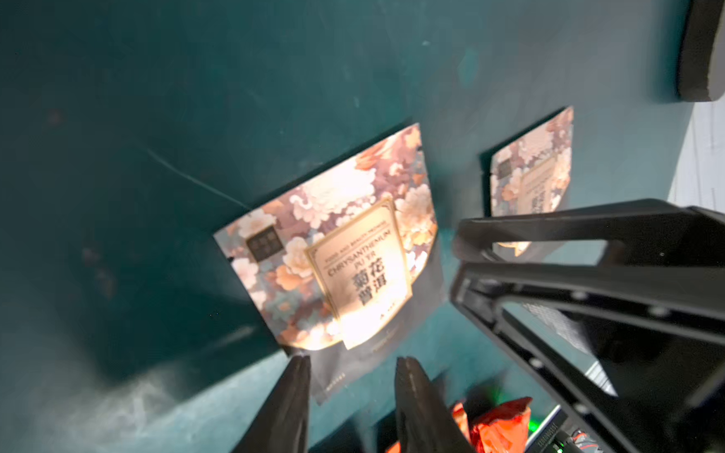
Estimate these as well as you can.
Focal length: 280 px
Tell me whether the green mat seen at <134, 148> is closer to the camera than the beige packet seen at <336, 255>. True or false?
true
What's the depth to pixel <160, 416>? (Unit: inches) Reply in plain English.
From where the picture was taken, pixel <160, 416> is about 3.4 in away.
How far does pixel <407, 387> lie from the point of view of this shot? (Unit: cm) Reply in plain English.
The z-distance from the camera to pixel <407, 387> is 8.6 cm.
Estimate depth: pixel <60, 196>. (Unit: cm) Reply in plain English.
The camera is separated from pixel <60, 196> by 6.0 cm.
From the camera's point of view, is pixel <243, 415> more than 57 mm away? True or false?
true
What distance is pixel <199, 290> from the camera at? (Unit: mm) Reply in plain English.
In camera coordinates, pixel <199, 290> has a depth of 82 mm.
